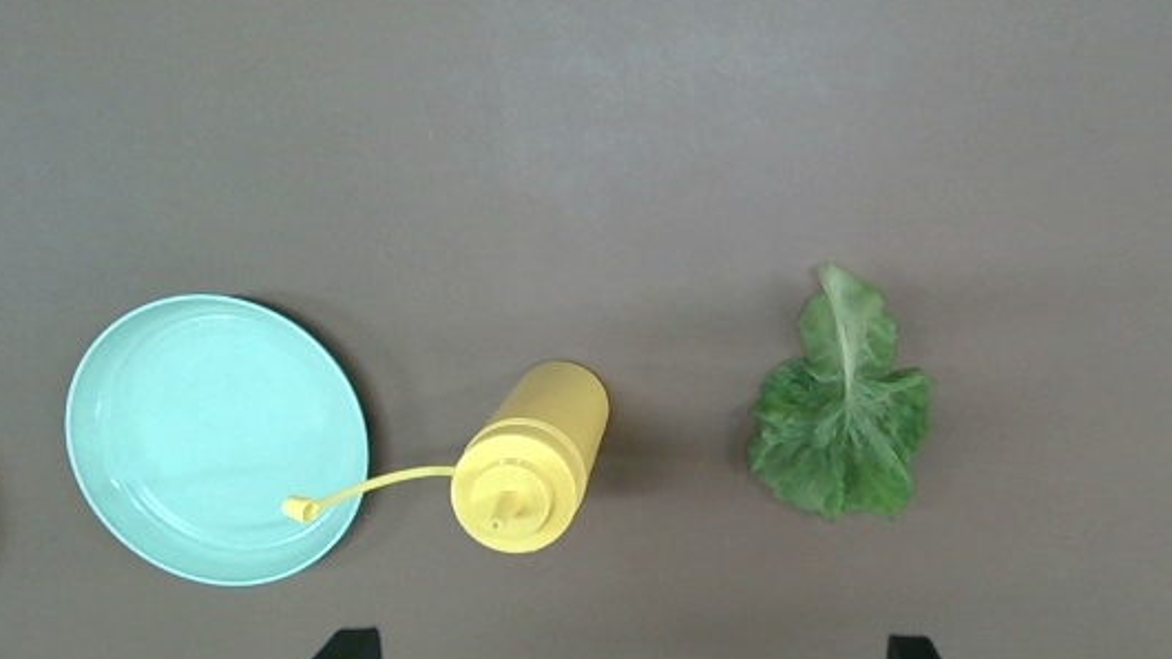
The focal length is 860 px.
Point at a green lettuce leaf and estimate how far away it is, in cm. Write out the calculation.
Position in the image: (843, 421)
Edges: (801, 509), (894, 323)
Apparent size = √((894 - 801)² + (509 - 323)²) = 208 px
Actual size ≈ 14.0 cm
Distance = focal length · actual size / apparent size = 860 · 14.0 / 208 = 57.9 cm
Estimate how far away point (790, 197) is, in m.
0.55
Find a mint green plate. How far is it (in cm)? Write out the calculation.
Position in the image: (211, 410)
Edges: (67, 440), (365, 440)
Apparent size = 365 - 67 = 298 px
Actual size ≈ 19.6 cm
Distance = focal length · actual size / apparent size = 860 · 19.6 / 298 = 56.6 cm
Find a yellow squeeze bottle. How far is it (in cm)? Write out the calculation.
Position in the image: (525, 472)
Edges: (483, 430), (586, 482)
Apparent size = √((586 - 483)² + (482 - 430)²) = 115 px
Actual size ≈ 5.6 cm
Distance = focal length · actual size / apparent size = 860 · 5.6 / 115 = 41.9 cm
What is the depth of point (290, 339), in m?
0.56
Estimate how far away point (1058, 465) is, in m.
0.58
